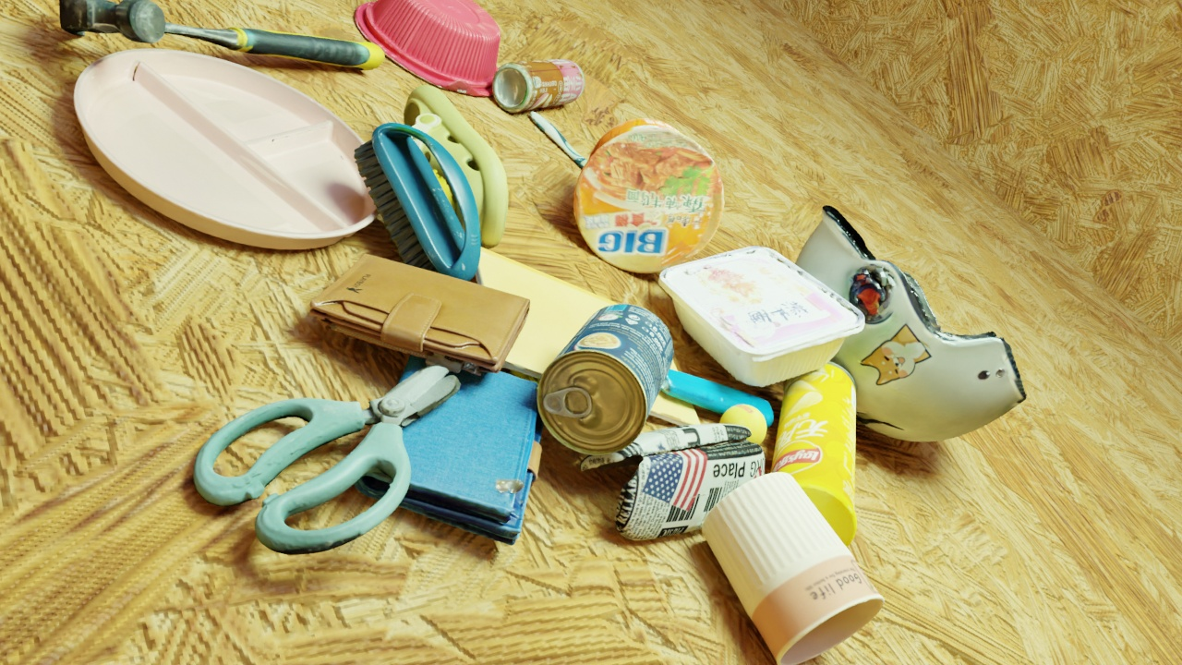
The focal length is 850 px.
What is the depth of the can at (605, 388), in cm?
60.4
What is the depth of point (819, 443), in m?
0.701
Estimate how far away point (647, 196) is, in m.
0.834
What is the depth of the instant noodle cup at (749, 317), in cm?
81.6
